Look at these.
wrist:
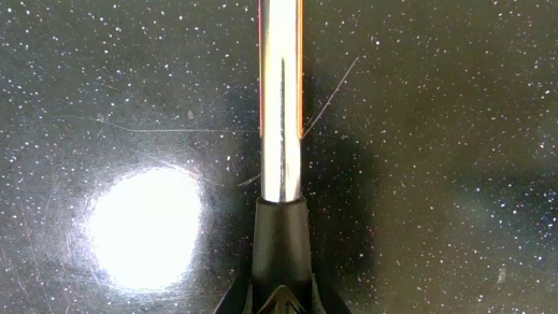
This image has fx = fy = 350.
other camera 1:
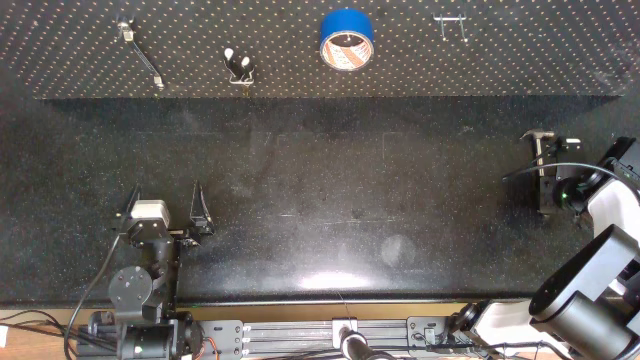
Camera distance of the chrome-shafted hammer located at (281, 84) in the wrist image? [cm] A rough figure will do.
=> 9
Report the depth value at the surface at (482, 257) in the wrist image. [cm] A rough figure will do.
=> 9
